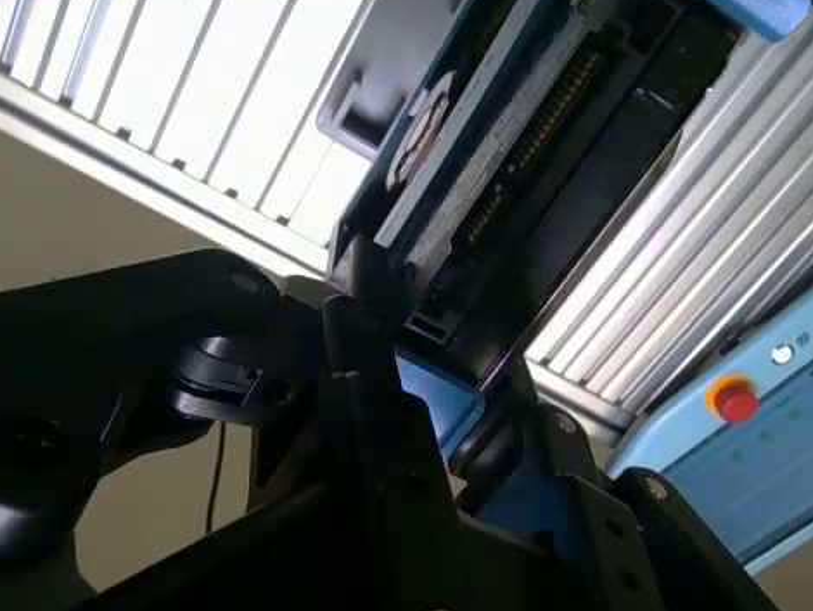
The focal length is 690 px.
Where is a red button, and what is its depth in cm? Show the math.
Position in the image: (734, 402)
Edges: (715, 402), (758, 402)
Size in the image = 758 - 715 = 43 px
True size ≈ 3.1 cm
Distance from the camera = focal length * true size / size in the image = 690 * 3.1 / 43 = 49.7 cm
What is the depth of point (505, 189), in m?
0.127
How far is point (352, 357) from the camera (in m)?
0.102
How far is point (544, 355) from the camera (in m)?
0.557
